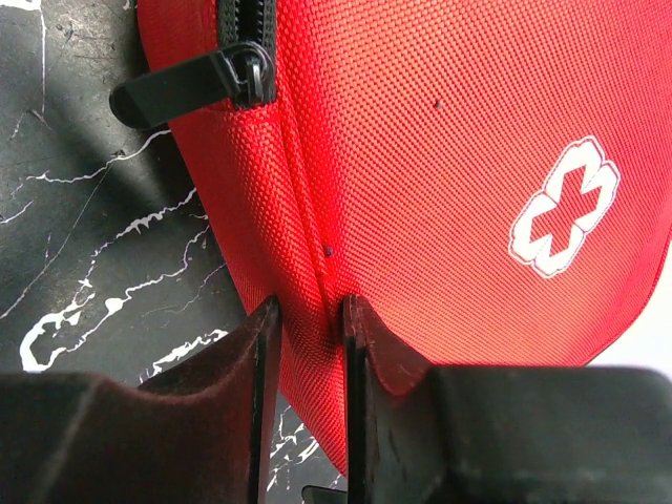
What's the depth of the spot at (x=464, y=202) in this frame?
14.5 cm.

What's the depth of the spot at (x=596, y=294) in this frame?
21.6 cm.

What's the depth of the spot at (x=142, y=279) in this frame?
17.9 cm.

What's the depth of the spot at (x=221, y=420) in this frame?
6.3 cm.

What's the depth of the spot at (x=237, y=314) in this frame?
21.3 cm.

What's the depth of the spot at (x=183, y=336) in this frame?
19.9 cm.

